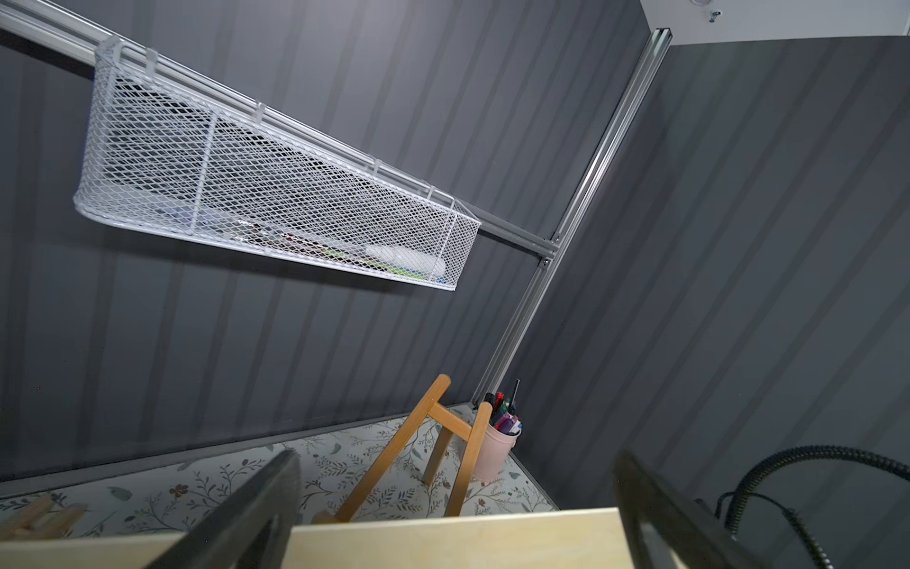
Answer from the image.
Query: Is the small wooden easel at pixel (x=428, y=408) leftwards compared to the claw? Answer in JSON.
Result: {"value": true}
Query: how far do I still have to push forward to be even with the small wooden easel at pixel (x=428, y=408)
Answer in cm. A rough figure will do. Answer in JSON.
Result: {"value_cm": 25}
